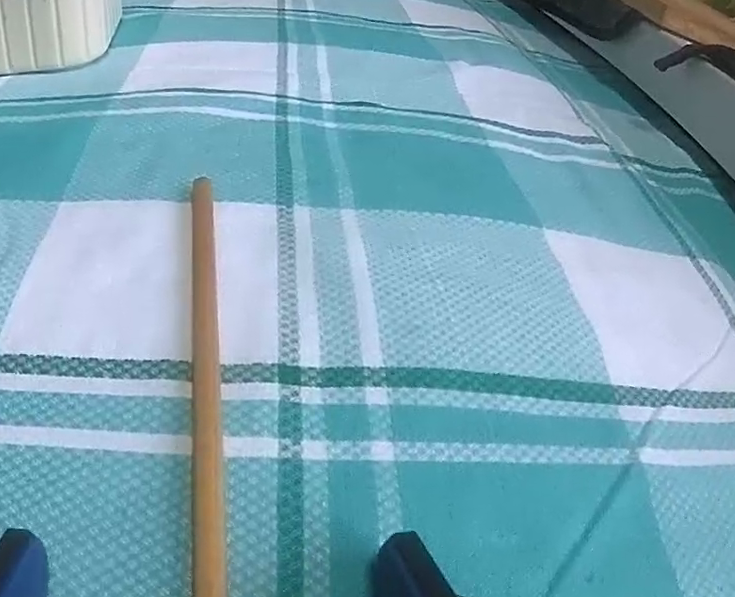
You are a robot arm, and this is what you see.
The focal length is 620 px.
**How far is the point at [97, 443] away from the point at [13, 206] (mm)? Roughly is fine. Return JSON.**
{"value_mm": 112}

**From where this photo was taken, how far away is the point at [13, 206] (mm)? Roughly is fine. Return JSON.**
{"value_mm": 191}

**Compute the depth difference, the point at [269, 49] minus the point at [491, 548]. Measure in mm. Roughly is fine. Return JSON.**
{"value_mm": 210}

